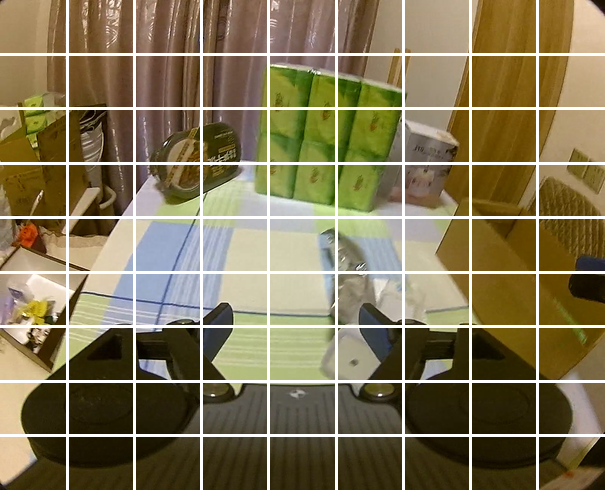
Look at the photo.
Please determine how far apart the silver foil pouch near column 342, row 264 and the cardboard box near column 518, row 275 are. ~25.8 cm.
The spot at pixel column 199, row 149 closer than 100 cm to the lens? Yes.
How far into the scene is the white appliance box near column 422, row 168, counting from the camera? ~58.5 cm.
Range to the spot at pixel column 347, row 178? ~54.1 cm.
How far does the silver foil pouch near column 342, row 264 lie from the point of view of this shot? ~36.3 cm.
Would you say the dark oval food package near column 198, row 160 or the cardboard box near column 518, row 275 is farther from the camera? The dark oval food package.
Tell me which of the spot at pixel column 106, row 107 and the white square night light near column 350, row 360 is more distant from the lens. The spot at pixel column 106, row 107.
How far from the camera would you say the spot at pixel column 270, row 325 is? ~33.5 cm.
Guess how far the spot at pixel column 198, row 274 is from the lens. ~37.7 cm.
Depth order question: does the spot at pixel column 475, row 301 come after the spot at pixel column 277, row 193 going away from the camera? No.
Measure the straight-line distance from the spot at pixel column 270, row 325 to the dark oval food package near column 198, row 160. ~34.4 cm.
